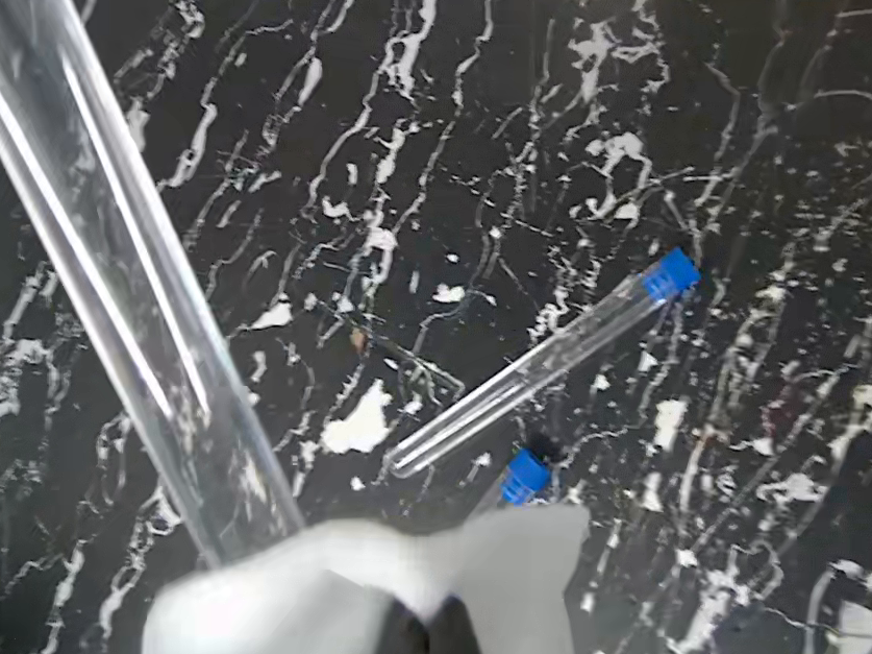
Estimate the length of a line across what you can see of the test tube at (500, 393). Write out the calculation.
Real span ≈ 16.5 cm
Opposite edges: (389, 471), (690, 261)
Span in the image = √((690 - 389)² + (471 - 261)²) = 367 px
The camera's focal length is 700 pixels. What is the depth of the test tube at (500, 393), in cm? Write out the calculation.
Distance from the camera = focal length · real span / span in the image = 700 · 16.5 / 367 = 31.5 cm
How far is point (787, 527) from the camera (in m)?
0.274
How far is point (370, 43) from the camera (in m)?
0.396
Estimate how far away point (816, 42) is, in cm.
31.3
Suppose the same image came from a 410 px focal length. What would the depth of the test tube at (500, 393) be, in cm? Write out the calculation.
Distance from the camera = focal length · real span / span in the image = 410 · 16.5 / 367 = 18.4 cm
